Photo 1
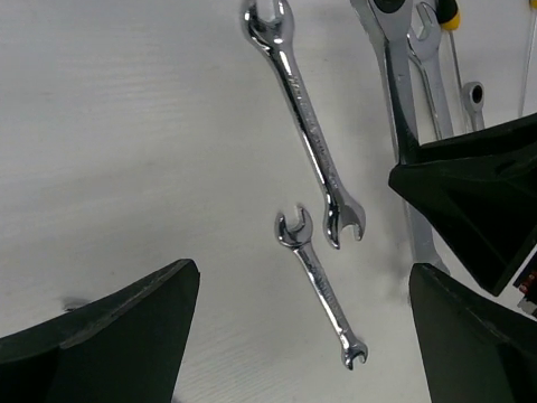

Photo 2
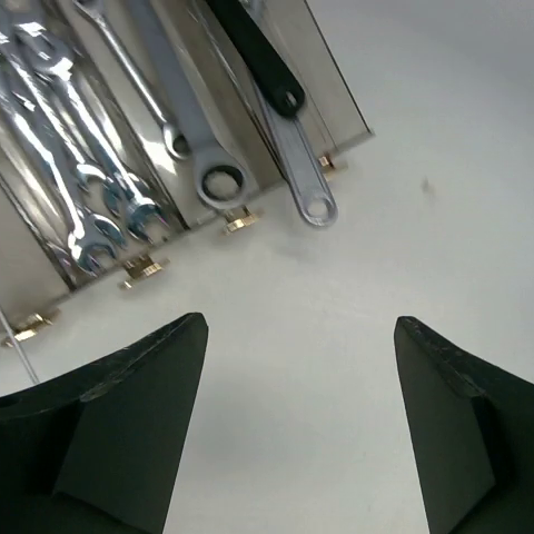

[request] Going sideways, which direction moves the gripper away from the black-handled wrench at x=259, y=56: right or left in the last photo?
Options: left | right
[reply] right
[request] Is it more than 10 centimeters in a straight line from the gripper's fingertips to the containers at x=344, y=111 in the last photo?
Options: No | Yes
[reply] Yes
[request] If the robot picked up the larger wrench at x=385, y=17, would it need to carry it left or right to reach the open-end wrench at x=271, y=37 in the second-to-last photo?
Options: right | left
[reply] left
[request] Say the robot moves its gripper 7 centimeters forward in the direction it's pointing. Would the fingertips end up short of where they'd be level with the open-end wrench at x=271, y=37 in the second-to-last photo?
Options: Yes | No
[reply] Yes
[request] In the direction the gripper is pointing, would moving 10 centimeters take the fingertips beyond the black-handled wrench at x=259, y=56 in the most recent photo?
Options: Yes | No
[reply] No
